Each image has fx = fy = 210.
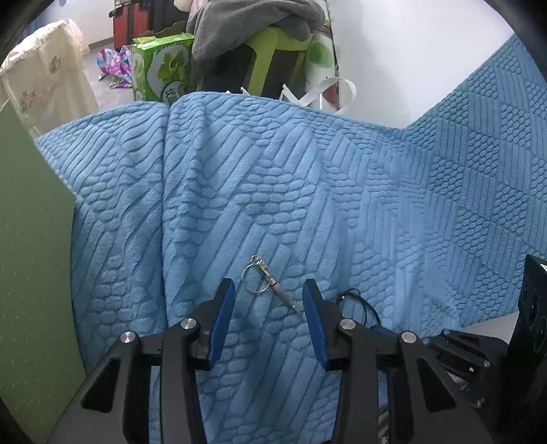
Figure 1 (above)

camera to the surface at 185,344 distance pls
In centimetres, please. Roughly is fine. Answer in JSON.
{"value_cm": 6}
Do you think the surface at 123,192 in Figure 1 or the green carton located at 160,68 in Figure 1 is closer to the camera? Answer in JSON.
{"value": "surface at 123,192 in Figure 1"}
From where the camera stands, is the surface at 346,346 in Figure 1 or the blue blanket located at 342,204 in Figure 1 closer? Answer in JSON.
{"value": "surface at 346,346 in Figure 1"}
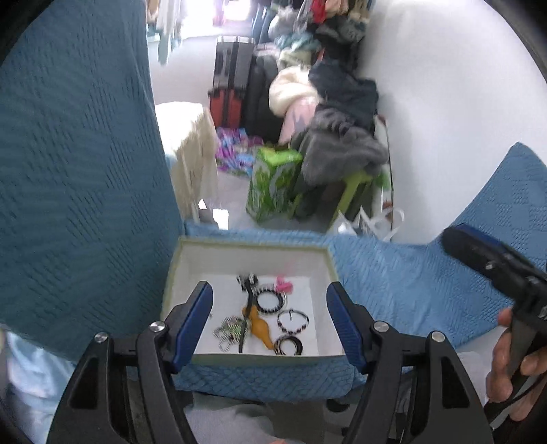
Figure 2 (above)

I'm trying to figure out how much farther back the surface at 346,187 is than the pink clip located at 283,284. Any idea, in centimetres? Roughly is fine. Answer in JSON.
{"value_cm": 41}
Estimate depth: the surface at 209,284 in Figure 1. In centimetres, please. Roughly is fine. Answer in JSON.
{"value_cm": 13}
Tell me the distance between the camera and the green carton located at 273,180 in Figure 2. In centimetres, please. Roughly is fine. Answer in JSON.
{"value_cm": 88}
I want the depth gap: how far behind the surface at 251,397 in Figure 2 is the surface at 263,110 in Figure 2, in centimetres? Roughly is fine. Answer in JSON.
{"value_cm": 104}
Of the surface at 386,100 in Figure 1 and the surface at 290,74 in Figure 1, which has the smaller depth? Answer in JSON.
{"value": "surface at 386,100 in Figure 1"}
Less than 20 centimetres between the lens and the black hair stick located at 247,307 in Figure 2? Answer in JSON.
{"value": false}
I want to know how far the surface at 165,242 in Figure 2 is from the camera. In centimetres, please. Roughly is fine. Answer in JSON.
{"value_cm": 35}
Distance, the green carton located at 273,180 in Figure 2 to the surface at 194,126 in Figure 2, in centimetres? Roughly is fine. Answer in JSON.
{"value_cm": 41}
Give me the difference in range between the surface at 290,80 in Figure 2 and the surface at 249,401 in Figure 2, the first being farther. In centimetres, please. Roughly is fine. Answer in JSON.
{"value_cm": 77}
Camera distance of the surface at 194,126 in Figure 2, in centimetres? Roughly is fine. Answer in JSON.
{"value_cm": 57}
